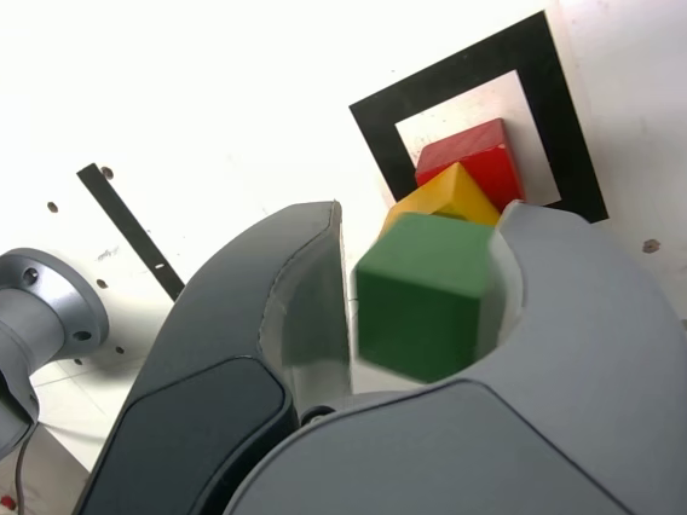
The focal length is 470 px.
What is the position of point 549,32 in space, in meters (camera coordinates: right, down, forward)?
(0.089, -0.097, 0.202)

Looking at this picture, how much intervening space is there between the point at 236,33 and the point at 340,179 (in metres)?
0.092

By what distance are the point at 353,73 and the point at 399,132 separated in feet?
0.122

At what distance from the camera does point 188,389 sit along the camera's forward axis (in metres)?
0.071

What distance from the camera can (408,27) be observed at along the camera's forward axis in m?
0.215

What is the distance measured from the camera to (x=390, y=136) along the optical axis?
24.4cm

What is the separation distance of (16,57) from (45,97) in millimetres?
26

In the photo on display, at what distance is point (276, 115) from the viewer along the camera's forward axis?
0.831 feet

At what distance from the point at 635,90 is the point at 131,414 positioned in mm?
231

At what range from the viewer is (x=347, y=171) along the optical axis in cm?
26.0

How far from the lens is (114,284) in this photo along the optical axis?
0.357m

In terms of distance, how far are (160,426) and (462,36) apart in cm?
20.6

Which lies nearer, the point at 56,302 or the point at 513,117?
the point at 513,117

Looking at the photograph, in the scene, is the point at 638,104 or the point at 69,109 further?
the point at 69,109

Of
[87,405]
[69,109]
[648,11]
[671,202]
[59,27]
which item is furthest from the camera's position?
[87,405]

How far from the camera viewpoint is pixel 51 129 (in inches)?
11.67

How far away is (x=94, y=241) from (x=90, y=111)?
0.099 meters

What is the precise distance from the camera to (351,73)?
23.2cm

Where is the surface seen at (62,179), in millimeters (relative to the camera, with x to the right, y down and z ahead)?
(-192, -53, 315)

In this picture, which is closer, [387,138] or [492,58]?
[492,58]

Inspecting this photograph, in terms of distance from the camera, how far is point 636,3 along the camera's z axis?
190 millimetres

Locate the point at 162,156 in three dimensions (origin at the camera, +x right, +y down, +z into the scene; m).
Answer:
(-0.111, -0.062, 0.285)

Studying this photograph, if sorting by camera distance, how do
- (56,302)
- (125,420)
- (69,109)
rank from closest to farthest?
(125,420) → (69,109) → (56,302)
